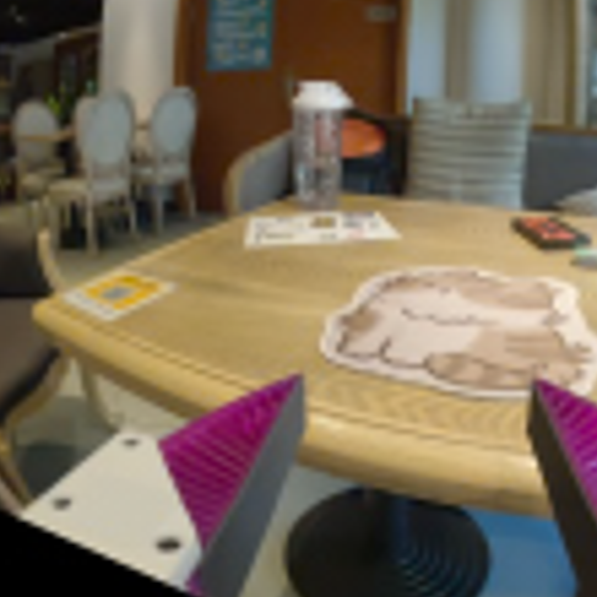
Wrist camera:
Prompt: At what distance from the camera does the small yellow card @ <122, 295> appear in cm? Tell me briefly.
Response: I'd say 51.5 cm.

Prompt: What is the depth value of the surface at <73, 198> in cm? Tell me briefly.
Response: About 288.3 cm from the camera.

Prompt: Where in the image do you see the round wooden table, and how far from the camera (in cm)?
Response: <138, 371>, 39.7 cm

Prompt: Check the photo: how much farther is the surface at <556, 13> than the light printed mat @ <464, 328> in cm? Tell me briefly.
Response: Approximately 175.3 cm.

